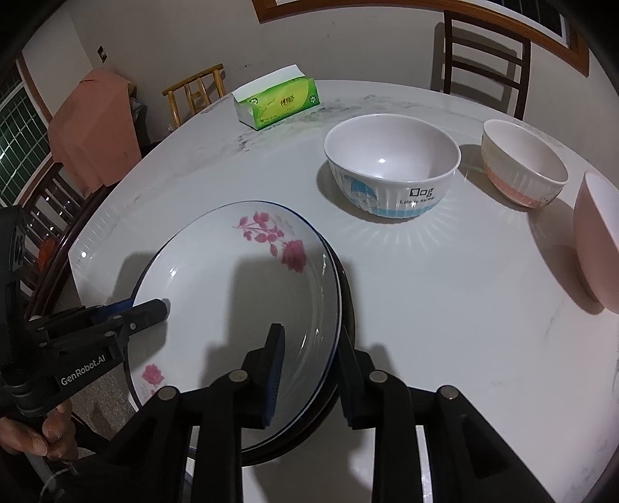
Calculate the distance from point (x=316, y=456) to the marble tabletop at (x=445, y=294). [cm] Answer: 14.5
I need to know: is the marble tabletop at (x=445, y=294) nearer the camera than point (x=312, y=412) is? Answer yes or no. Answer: No.
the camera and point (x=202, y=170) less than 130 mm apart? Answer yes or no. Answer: No.
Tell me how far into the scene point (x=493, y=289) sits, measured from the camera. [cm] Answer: 14.5
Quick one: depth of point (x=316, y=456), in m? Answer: 0.117
